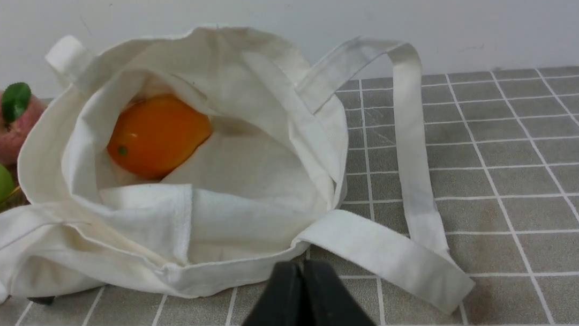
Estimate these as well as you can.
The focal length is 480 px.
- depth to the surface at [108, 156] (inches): 15.1
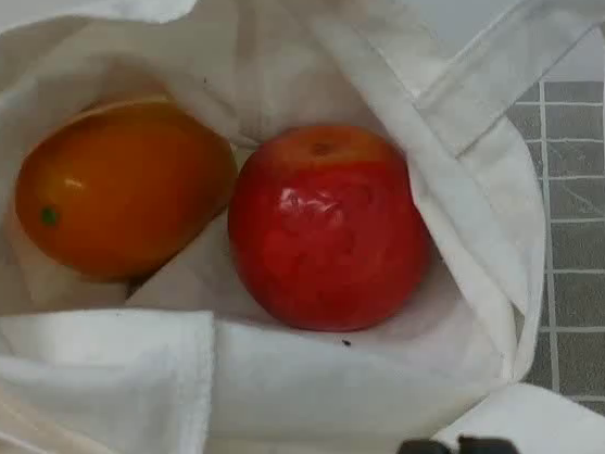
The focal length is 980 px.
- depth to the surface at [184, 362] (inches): 11.2
